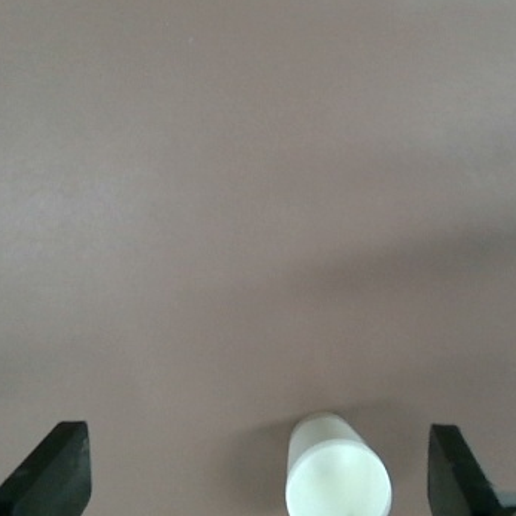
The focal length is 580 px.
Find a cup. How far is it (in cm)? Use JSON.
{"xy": [338, 479], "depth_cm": 41.7}
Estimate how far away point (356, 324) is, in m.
0.49
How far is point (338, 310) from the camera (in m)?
0.49
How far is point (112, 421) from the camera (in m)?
0.48
